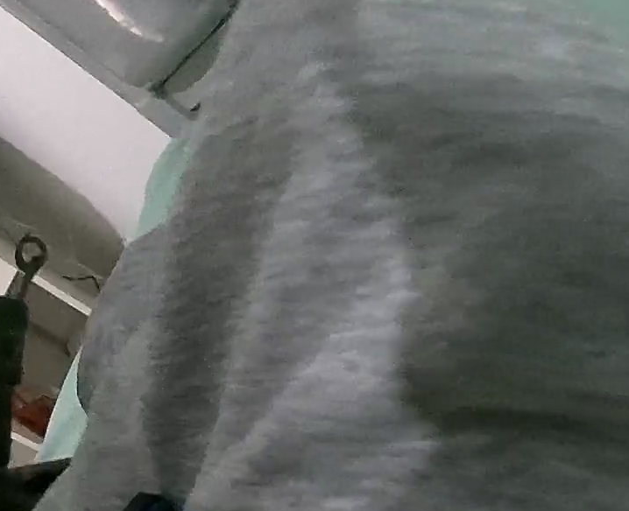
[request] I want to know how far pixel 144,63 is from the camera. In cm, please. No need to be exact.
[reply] Approximately 53 centimeters
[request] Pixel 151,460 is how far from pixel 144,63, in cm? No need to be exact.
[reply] Approximately 50 centimeters
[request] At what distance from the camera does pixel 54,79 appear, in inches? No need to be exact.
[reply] Approximately 27 inches
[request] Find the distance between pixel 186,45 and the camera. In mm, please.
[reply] Approximately 483 millimeters
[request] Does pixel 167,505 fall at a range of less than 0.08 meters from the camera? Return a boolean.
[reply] False
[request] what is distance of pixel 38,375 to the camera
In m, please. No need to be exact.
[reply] Approximately 1.11 meters
